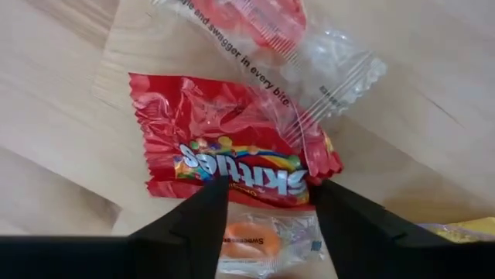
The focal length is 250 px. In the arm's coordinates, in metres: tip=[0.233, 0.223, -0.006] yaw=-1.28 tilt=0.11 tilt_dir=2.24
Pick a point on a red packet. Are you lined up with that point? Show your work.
Red packet: pixel (231, 155)
Going straight down, the gripper lands at: (272, 184)
Offset right in the picture ≈ -0.015 m
Offset up in the picture ≈ 0.018 m
Picture right, in the arm's axes = (cos(yaw), sin(yaw)) = (cos(-1.28), sin(-1.28)) = (0.287, -0.958)
Picture up, in the arm's axes = (-sin(yaw), cos(yaw)) = (0.958, 0.287)
Move = offset right · picture right + offset up · picture up = -0.015 · (0.287, -0.958) + 0.018 · (0.958, 0.287) = (0.013, 0.020) m
New position = tip + move = (0.233, 0.223) + (0.013, 0.020) = (0.246, 0.243) m
Distance to move = √(0.013² + 0.020²) = 0.024 m
Lined up (within 0.02 m)? 0.024 ≥ 0.02, so no
